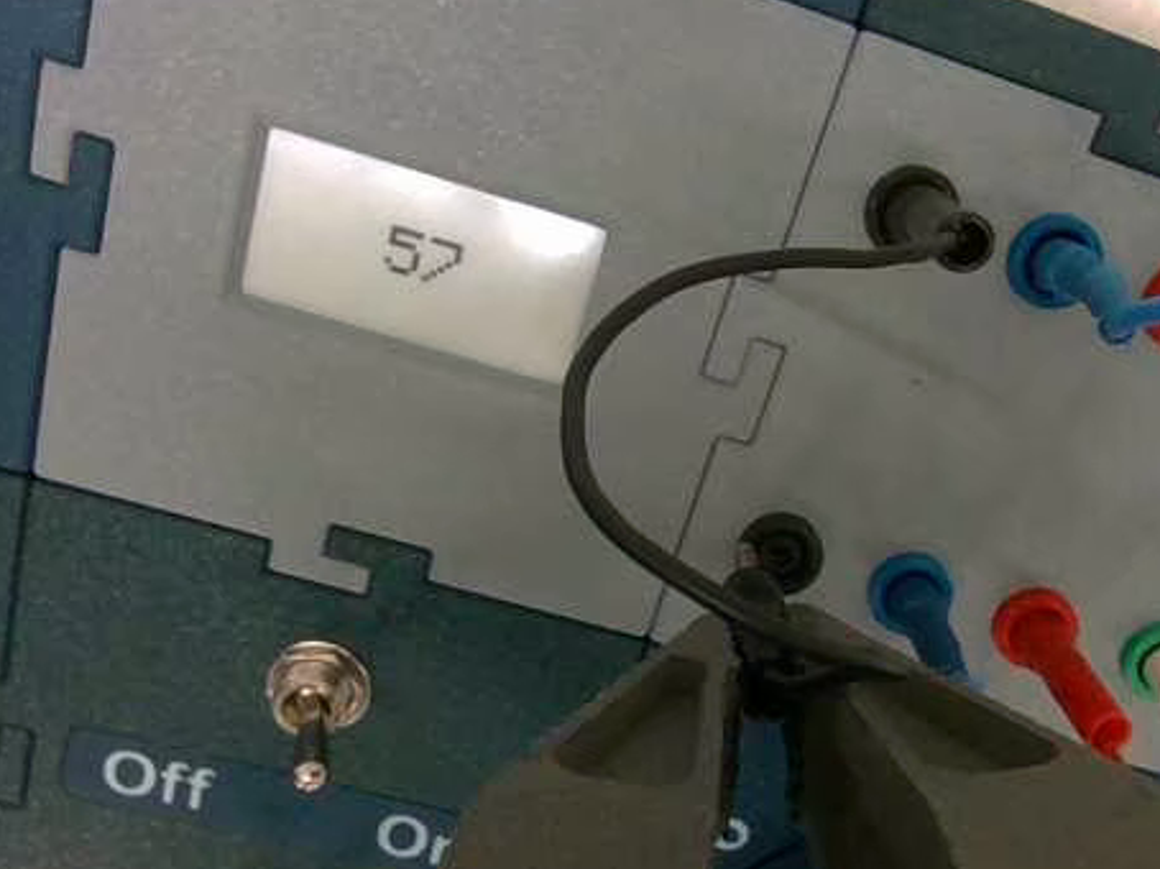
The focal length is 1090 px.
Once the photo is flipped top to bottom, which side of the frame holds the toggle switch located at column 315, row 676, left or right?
left
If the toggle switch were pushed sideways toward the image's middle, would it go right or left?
right
